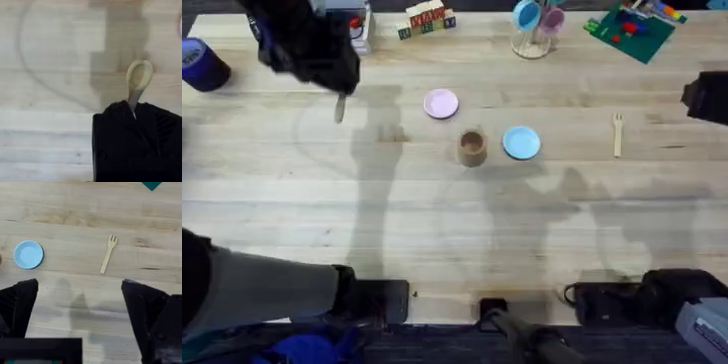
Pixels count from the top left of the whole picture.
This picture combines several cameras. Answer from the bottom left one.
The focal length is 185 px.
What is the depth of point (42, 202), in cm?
53.1
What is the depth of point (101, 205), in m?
0.525
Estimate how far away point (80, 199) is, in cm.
53.0
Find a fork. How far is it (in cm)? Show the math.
Position in the image: (108, 253)
Edges: (105, 272), (114, 235)
Apparent span = sqrt((114 - 105)^2 + (272 - 235)^2) = 38 px
Actual span: about 10.5 cm
Distance from the camera = focal length * actual span / apparent span = 185 * 10.5 / 38 = 51.1 cm
